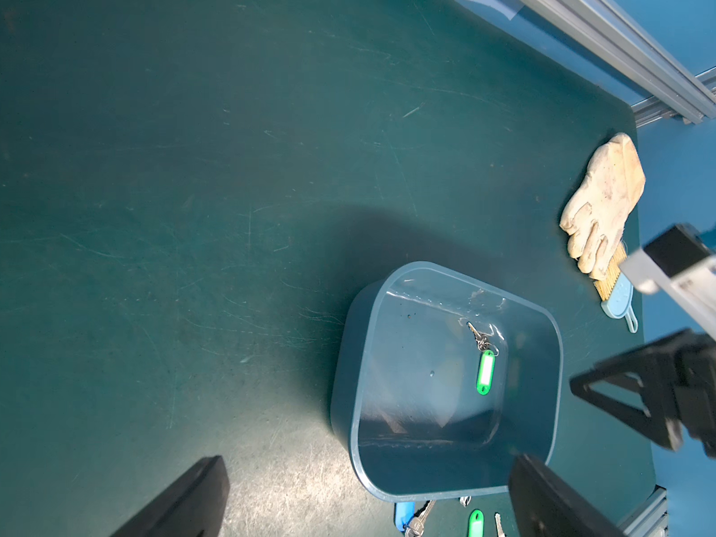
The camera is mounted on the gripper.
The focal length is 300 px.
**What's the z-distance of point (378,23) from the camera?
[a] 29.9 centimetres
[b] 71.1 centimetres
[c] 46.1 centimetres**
[a] 29.9 centimetres

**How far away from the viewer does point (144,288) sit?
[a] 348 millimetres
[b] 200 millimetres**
[b] 200 millimetres

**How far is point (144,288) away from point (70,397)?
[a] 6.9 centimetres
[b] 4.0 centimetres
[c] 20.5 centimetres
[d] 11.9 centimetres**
[a] 6.9 centimetres

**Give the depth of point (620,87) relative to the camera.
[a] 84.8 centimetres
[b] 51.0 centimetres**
[b] 51.0 centimetres

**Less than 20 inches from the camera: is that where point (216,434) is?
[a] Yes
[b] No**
[a] Yes

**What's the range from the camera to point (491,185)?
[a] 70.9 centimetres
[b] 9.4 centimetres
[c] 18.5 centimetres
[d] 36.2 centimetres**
[d] 36.2 centimetres

